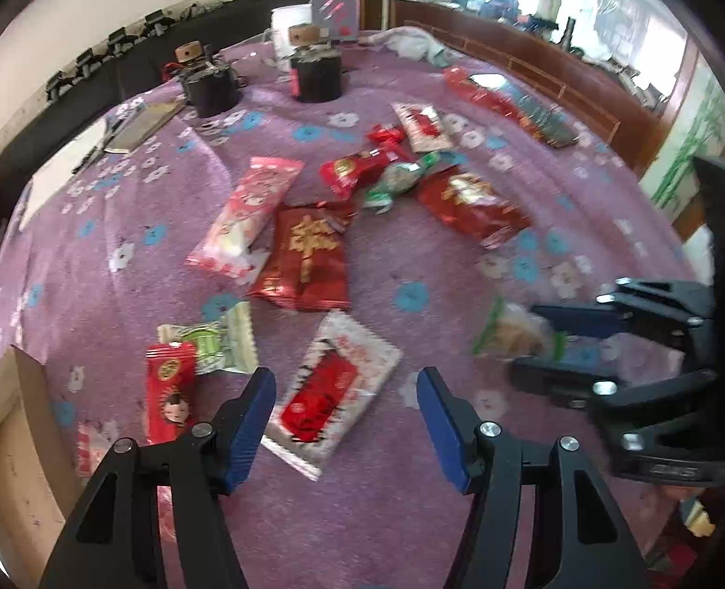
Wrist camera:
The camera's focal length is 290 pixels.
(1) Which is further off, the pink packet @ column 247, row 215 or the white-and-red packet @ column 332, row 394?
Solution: It's the pink packet.
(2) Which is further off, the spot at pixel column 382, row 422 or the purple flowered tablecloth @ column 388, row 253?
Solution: It's the purple flowered tablecloth @ column 388, row 253.
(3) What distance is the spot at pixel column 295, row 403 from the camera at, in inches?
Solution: Estimated at 4.9 in.
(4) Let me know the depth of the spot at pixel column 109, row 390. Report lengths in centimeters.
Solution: Around 11.6 cm.
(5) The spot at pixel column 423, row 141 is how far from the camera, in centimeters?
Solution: The depth is 21.6 cm.
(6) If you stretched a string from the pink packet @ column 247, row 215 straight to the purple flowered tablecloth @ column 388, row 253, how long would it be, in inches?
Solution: Best guess: 3.4 in.
